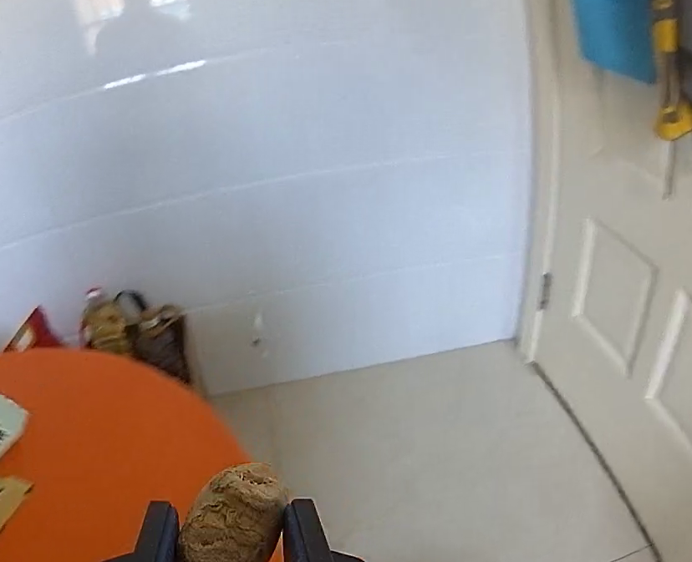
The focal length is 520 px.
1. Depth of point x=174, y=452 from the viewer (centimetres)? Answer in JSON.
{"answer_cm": 32}
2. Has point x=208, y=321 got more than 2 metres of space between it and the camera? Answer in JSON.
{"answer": false}
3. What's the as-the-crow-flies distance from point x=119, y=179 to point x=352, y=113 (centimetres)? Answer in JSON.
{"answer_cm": 54}
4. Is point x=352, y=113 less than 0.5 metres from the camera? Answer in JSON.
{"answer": false}
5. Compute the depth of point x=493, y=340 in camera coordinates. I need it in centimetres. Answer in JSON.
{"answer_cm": 156}
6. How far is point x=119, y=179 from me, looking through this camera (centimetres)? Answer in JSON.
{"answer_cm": 107}
